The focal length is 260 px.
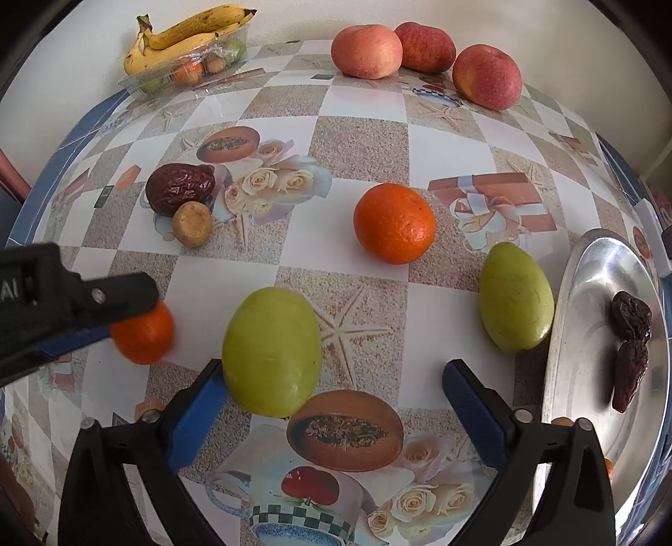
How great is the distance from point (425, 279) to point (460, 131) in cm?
13.2

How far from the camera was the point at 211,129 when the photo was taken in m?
0.166

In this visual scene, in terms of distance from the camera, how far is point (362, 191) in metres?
0.141

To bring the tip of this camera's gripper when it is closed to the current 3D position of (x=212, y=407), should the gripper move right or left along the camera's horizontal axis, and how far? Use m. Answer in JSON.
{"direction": "left", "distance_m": 0.048}

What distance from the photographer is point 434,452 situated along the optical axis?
0.319 feet

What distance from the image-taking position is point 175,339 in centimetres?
11.6

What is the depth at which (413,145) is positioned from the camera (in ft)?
0.493

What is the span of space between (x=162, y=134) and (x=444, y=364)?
0.290 meters

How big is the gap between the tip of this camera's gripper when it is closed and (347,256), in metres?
0.053

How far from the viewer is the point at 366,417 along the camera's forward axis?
104 millimetres

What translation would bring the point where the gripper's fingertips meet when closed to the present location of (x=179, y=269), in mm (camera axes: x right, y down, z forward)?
(-90, -48, 0)

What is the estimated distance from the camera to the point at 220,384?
9.4cm

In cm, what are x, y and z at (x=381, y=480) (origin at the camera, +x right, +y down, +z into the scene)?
(2.2, 8.8, 9.3)

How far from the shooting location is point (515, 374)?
10.7 cm

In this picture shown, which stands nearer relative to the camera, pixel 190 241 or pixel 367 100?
pixel 190 241

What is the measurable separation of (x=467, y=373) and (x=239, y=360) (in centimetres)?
8.7

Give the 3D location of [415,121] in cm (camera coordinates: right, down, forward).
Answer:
(6.1, -12.7, 15.9)

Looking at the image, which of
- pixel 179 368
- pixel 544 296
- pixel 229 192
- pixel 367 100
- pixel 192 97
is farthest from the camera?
pixel 192 97

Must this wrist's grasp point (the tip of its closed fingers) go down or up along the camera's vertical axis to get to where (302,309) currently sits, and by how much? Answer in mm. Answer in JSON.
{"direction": "up", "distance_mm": 29}

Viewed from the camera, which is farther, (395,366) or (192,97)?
(192,97)

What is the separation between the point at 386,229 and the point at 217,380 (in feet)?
0.303

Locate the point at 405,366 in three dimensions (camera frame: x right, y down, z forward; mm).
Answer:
(32, 36, 111)

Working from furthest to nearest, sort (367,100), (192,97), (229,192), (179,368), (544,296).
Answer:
(192,97) → (367,100) → (229,192) → (179,368) → (544,296)

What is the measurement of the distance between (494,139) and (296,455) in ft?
0.832

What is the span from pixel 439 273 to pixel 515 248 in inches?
1.69

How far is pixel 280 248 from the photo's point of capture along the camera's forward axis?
0.132 metres

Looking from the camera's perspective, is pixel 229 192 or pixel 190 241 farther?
pixel 229 192
